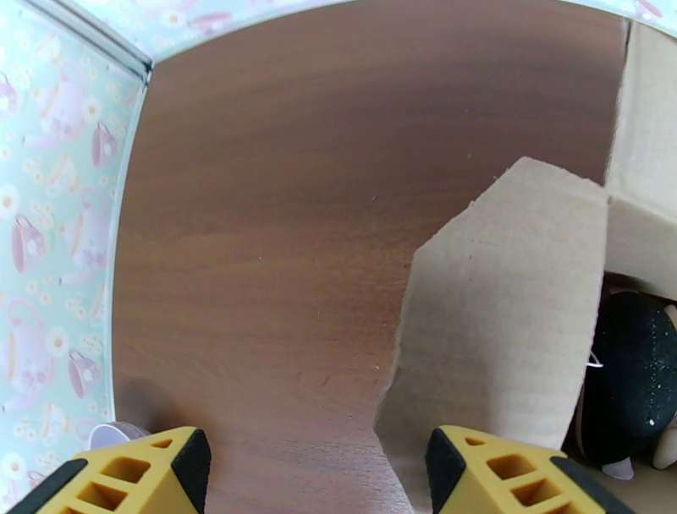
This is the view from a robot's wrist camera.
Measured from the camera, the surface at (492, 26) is 27 cm away.
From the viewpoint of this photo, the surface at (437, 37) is 28 cm away.
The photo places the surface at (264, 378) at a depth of 30 cm.
